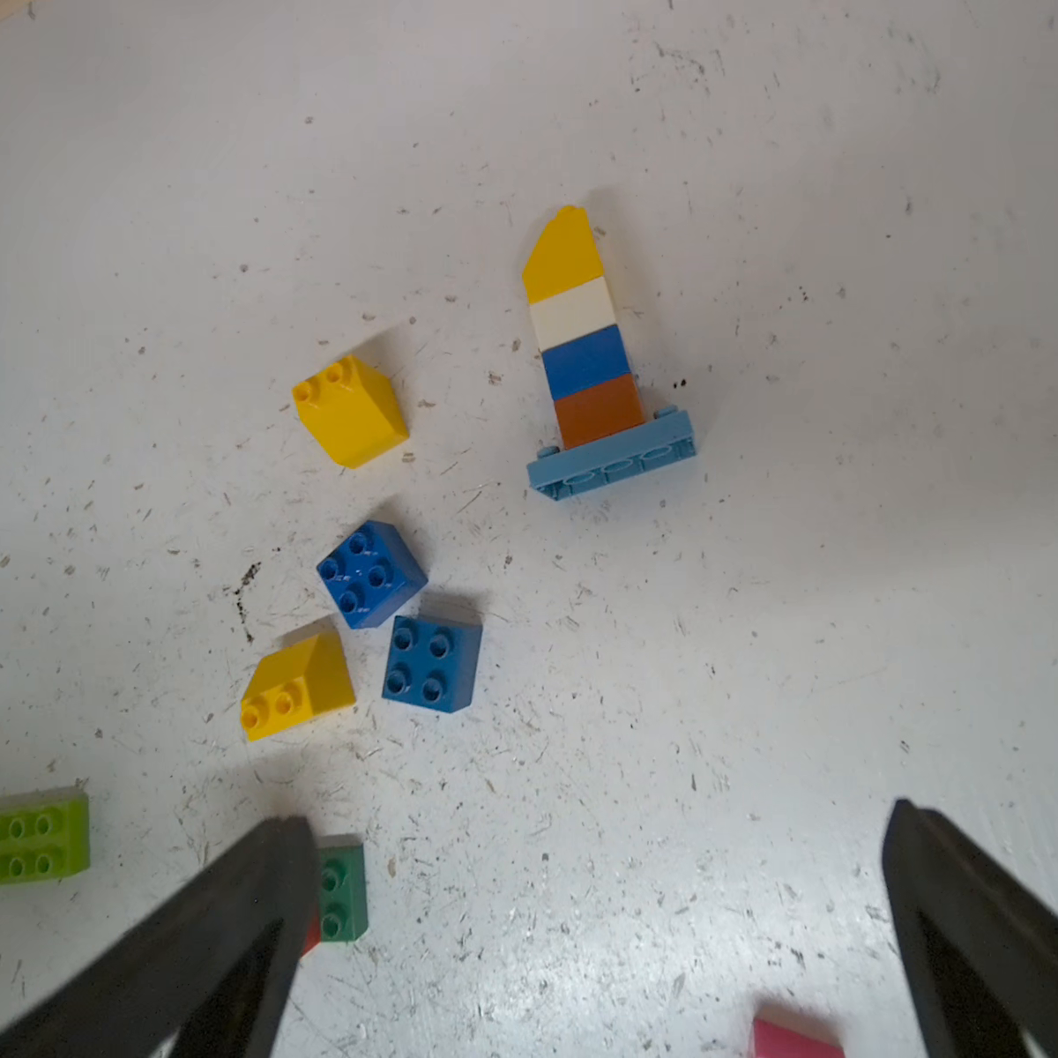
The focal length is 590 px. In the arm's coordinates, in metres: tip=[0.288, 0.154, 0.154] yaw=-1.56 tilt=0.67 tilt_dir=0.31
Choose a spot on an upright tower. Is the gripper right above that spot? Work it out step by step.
Upright tower: at (584, 368)
Where the gripper would land: (675, 719)
Error right in the image ≈ -0.030 m
Error up in the image ≈ 0.125 m
Image right, in the arm's axes = (cos(yaw), sin(yaw)) = (cos(-1.56), sin(-1.56)) = (0.011, -1.000)
Image up, in the arm's axes = (-sin(yaw), cos(yaw)) = (1.000, 0.011)
Move = error right × image right + error up × image up = -0.030 × (0.011, -1.000) + 0.125 × (1.000, 0.011) = (0.125, 0.031) m
Target = tip + move = (0.288, 0.154) + (0.125, 0.031) = (0.413, 0.185) m
Distance to move = √(0.125² + 0.031²) = 0.129 m
Lined up (within 0.02 m)? 0.129 ≥ 0.02, so no
